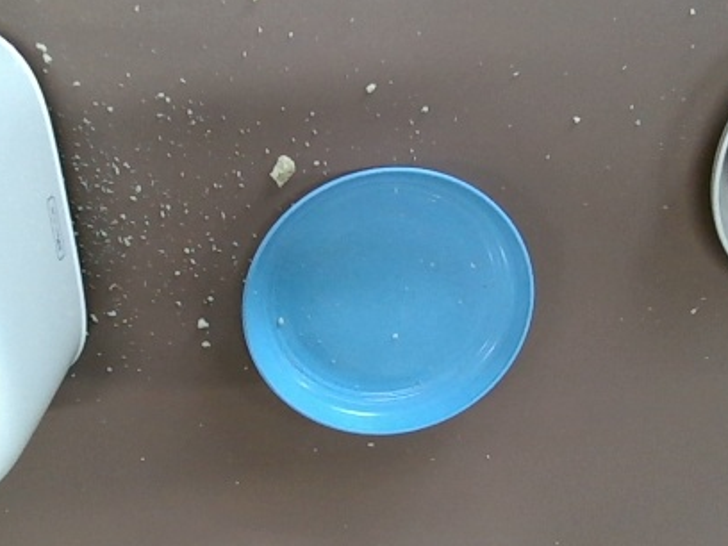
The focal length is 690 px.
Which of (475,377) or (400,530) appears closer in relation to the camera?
(475,377)

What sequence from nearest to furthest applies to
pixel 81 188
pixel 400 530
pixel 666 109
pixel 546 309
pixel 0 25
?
pixel 0 25 < pixel 81 188 < pixel 666 109 < pixel 546 309 < pixel 400 530

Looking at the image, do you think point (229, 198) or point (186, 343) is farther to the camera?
point (186, 343)

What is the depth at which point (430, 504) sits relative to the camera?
22.30 inches

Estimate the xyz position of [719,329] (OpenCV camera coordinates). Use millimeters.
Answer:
(271, 43, 537)

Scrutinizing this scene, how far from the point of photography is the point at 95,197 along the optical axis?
43.5 centimetres

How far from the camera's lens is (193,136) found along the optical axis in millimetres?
430

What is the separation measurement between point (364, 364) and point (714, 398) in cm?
28.9

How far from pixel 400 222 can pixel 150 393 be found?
8.61 inches

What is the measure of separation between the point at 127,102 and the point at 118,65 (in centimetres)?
2.2

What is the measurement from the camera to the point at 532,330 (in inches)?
20.31

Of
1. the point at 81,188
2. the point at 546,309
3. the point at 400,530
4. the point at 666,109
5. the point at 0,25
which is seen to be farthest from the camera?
the point at 400,530

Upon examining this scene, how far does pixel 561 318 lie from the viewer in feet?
1.69

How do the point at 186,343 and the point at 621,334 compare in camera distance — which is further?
the point at 621,334

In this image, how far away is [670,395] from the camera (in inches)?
21.83

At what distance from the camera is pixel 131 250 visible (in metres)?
0.45

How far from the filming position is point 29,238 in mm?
353

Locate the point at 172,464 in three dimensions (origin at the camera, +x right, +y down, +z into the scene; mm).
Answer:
(-148, 148, 519)

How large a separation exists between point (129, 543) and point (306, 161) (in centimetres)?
34.3

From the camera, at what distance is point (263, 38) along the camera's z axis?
0.42 metres

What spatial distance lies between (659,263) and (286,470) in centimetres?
31.9

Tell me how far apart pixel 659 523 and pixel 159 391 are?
444mm

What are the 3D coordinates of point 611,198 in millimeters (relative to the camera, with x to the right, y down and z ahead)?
(169, -50, 485)
